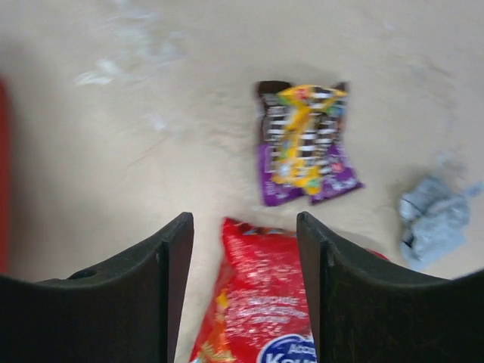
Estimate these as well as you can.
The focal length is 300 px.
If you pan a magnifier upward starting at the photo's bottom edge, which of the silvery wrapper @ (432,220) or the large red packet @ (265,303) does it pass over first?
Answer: the large red packet
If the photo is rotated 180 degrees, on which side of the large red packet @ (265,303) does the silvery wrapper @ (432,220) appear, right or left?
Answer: left
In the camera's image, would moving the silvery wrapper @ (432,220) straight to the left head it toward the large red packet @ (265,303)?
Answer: yes
